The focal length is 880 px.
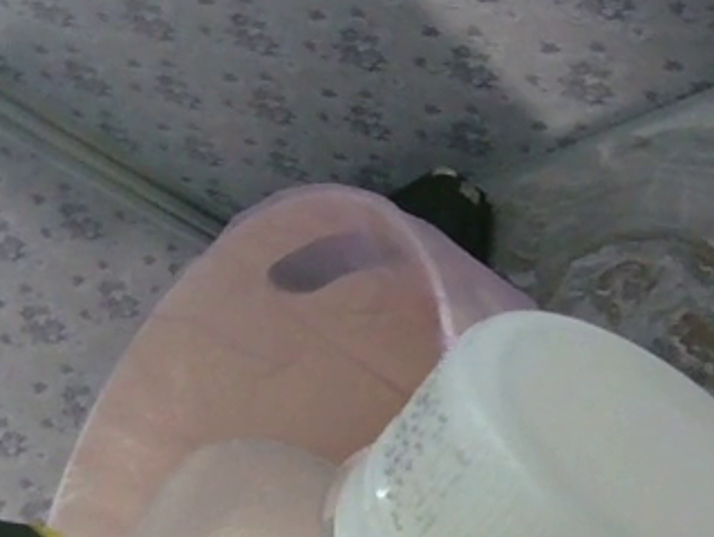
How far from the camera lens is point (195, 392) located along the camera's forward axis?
1.457 ft

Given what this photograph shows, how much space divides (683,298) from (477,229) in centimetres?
19.2

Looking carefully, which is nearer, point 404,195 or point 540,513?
point 540,513

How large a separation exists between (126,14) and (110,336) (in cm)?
31.4

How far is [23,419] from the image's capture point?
778 mm

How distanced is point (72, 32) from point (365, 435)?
1.521 feet

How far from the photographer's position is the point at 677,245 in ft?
1.961

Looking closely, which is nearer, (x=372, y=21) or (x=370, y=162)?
(x=372, y=21)

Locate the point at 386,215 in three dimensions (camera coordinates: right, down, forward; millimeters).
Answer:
(9, -18, 309)

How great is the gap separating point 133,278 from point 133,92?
0.194 meters

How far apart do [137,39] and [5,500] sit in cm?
42.1

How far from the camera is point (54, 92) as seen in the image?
828mm

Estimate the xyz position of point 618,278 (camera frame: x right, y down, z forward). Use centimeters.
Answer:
(17.9, 0.8, 62.1)

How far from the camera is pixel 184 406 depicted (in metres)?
0.444

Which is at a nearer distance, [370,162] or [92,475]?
[92,475]

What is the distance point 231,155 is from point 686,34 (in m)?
0.416

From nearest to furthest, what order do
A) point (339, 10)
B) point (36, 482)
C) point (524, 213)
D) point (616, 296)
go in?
point (616, 296) → point (339, 10) → point (524, 213) → point (36, 482)

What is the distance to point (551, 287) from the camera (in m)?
0.664

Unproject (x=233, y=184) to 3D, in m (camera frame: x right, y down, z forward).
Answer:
(-0.127, -0.085, 0.903)

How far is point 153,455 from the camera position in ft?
1.439

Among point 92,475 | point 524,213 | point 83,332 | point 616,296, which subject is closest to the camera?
point 92,475

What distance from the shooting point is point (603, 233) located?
653 millimetres

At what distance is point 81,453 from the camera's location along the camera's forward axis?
0.419 m
